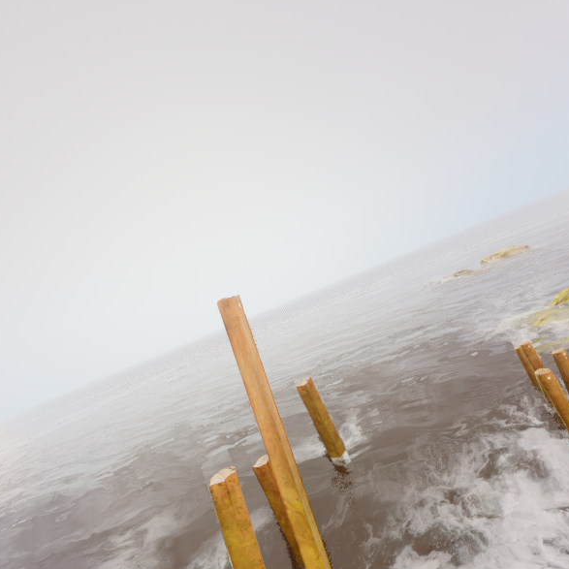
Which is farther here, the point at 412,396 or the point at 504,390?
the point at 412,396

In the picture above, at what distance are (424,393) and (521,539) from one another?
7174 millimetres

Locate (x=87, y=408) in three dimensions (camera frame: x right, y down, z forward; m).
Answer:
(-45.66, 29.05, 72.64)

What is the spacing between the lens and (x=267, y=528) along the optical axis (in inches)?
338

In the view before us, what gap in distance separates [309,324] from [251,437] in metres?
42.2

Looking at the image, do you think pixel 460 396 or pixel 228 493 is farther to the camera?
pixel 460 396

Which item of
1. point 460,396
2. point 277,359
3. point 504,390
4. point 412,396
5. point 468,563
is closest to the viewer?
point 468,563

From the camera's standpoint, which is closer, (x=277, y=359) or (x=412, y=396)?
(x=412, y=396)

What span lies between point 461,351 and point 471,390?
175 inches

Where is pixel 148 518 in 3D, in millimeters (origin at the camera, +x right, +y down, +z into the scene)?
(-5126, 8874, 11808)

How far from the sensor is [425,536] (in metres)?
6.42

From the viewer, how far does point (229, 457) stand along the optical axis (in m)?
14.3

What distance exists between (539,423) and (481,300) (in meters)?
17.6

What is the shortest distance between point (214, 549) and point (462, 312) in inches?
819

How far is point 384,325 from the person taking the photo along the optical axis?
29102 millimetres

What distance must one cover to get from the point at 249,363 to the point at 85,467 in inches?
995

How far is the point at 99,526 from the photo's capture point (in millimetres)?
12752

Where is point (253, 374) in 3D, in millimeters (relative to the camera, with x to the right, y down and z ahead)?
(-495, 1464, 4993)

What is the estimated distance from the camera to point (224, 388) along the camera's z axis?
30.5 m

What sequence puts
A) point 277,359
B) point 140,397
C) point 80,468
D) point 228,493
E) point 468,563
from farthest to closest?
point 140,397, point 277,359, point 80,468, point 468,563, point 228,493

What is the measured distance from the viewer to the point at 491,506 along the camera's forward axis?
6461 millimetres

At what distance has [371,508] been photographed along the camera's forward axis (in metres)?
7.76

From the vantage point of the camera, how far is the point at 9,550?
1409cm
